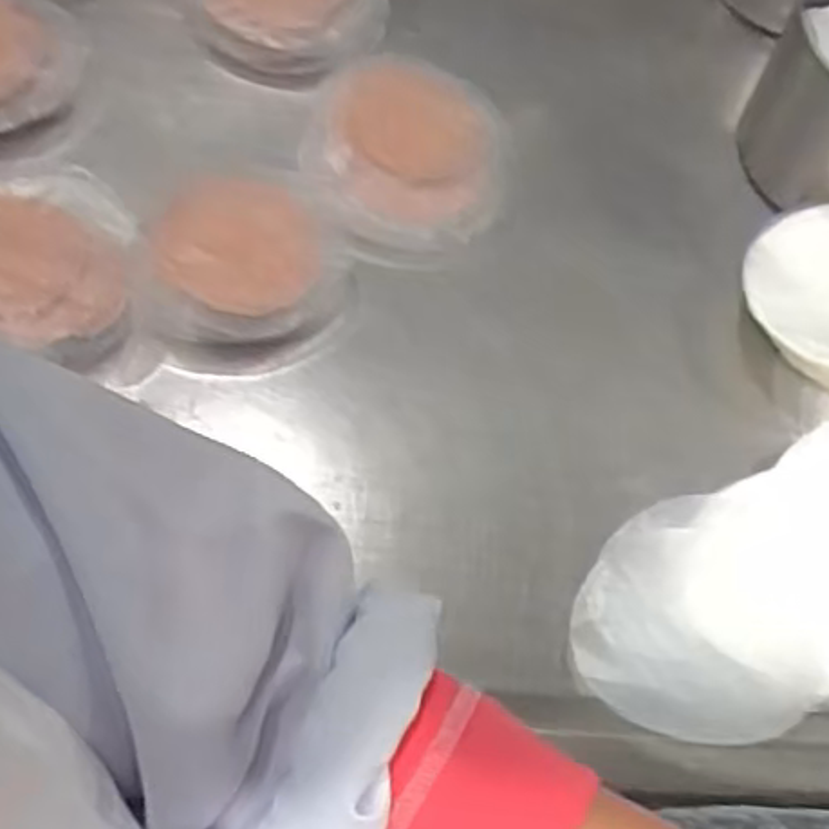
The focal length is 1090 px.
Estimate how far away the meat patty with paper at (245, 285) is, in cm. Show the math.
Edge pixels: (140, 273), (351, 273)
Physical size ~ 12.4 cm
Apparent size = 351 - 140 = 211 px
Depth = focal length * physical size / apparent size = 1090 * 12.4 / 211 = 64.1 cm
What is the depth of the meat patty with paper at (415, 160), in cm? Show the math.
Edge pixels: (399, 56), (399, 263)
Physical size ~ 13.1 cm
Apparent size = 263 - 56 = 207 px
Depth = focal length * physical size / apparent size = 1090 * 13.1 / 207 = 69.0 cm
